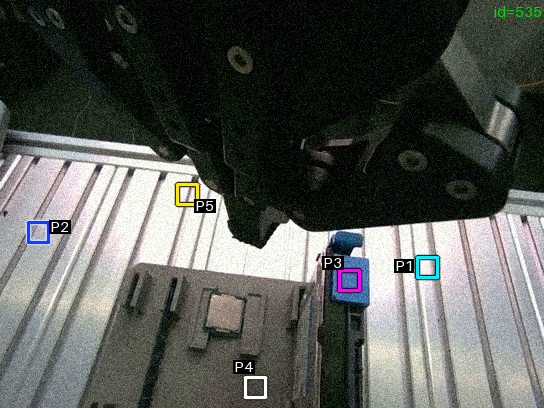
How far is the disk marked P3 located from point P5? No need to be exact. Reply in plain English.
Straight line: 263 millimeters.
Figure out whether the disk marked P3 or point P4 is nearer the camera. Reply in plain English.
The disk marked P3 sits closer.
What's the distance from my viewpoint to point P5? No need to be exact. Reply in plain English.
The depth is 399 millimeters.
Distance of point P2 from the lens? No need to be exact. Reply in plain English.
That's 363 millimeters.
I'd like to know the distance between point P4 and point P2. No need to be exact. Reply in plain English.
Roughly 281 millimeters in a straight line.
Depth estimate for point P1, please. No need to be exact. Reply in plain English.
Close to 365 millimeters.
